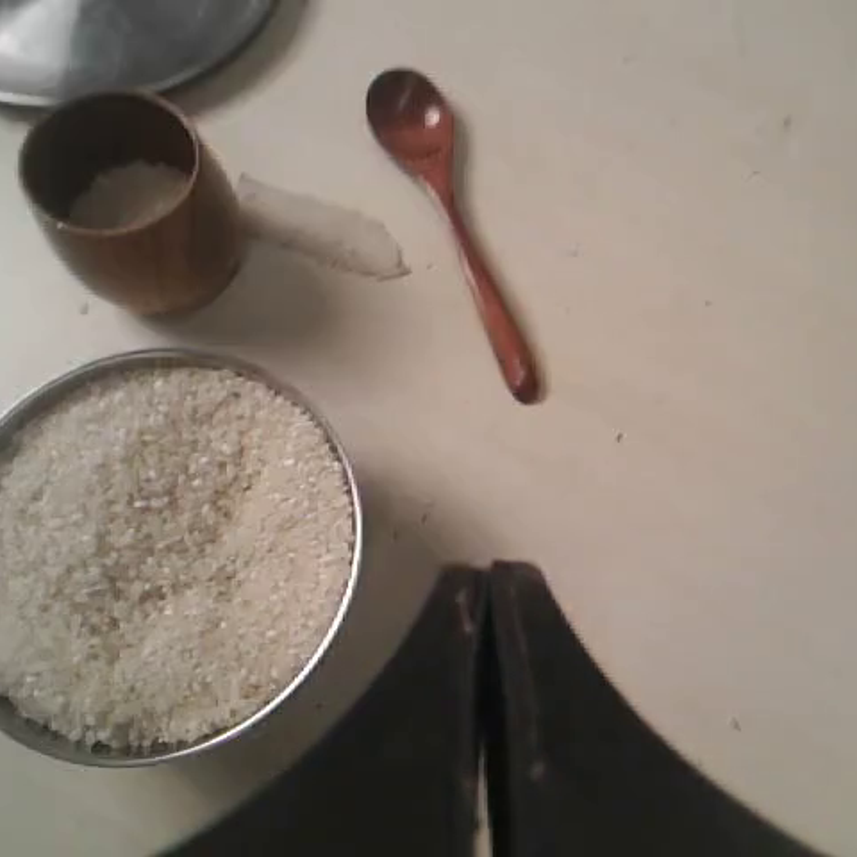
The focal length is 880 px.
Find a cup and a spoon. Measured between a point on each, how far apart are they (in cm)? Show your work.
Cup: pixel (170, 259), depth ~ 33.5 cm
Spoon: pixel (409, 111), depth ~ 42.6 cm
Difference in the image plane ~ 11.8 cm
Depth difference = 42.6 - 33.5 = 9.1 cm
Straight-line distance = sqrt(difference in the image plane**2 + depth difference**2) = sqrt(11.8**2 + 9.1**2) = 14.9 cm
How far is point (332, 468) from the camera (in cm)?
31.2
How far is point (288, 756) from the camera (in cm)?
33.2
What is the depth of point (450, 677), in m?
0.086
